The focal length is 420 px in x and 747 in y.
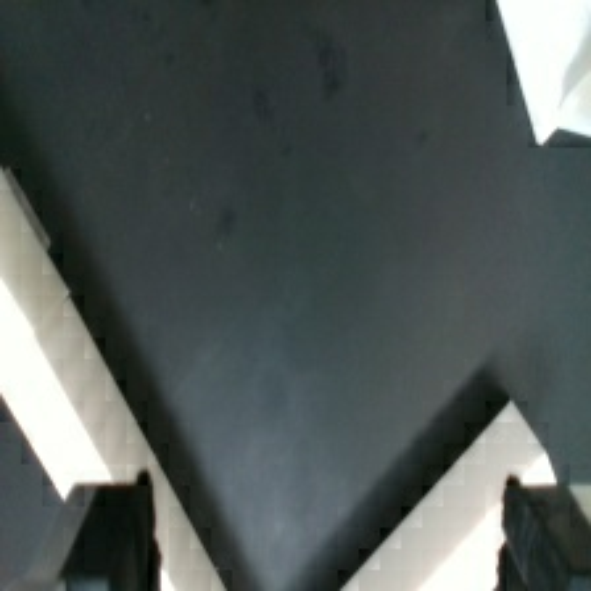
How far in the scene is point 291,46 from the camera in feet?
0.585

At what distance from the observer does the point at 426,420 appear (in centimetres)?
21.0

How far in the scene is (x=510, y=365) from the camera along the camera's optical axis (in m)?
0.206

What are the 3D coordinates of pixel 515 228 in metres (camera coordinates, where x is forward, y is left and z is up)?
(0.195, -0.101, 0.016)

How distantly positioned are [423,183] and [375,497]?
93 mm

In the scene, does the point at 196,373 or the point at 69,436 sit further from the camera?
the point at 196,373

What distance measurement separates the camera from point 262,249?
192mm

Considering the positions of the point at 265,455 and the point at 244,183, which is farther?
the point at 265,455

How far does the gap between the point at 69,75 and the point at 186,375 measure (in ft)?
0.293

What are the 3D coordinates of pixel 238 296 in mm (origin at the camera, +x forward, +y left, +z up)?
(196, 29, -2)

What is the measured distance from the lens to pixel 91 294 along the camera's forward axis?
194mm

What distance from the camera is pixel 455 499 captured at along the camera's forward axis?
201 mm

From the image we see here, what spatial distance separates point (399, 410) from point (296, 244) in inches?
2.78

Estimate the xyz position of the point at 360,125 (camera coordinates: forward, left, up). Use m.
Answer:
(0.185, -0.027, 0.041)

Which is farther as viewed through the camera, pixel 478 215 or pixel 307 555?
pixel 307 555

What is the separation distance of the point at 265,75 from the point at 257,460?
0.345 ft

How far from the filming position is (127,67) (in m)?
0.178

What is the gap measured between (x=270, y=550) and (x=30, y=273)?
13.5cm

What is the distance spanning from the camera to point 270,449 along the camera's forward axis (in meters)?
0.210

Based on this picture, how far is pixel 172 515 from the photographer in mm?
206

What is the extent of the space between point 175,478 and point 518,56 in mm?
193
